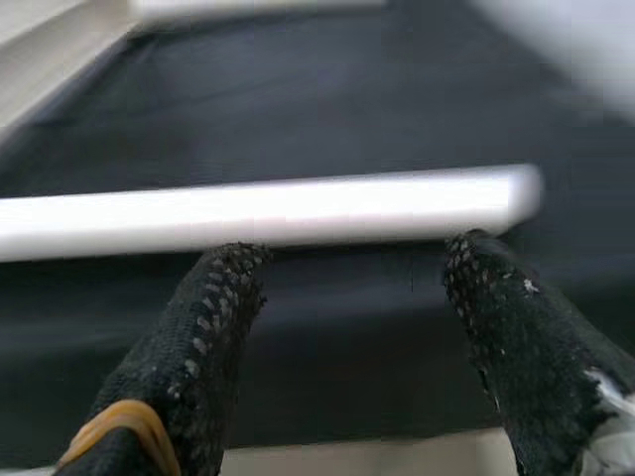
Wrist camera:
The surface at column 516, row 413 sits 6.8 centimetres from the camera.
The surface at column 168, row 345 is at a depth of 6.1 centimetres.
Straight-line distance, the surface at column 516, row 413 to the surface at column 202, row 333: 5.5 centimetres.
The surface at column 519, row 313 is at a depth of 6.9 centimetres.
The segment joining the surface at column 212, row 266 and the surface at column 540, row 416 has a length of 6.3 centimetres.
